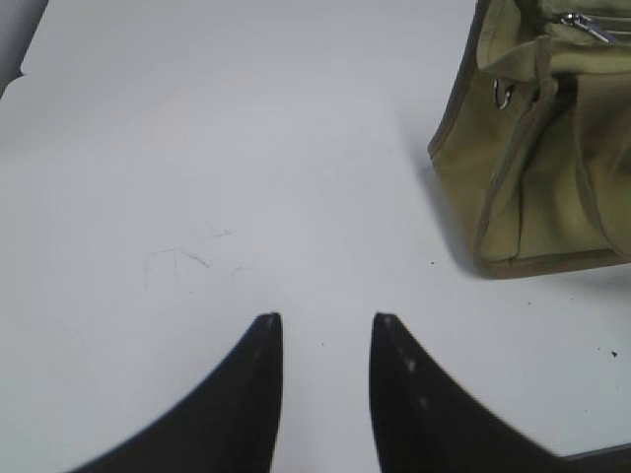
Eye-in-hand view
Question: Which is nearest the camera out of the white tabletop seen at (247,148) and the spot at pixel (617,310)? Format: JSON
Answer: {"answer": "spot at pixel (617,310)"}

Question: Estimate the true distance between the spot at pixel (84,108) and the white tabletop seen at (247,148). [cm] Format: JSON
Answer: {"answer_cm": 23.3}

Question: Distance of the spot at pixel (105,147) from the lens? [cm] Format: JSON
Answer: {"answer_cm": 56.6}

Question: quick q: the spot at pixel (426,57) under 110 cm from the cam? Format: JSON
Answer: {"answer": true}

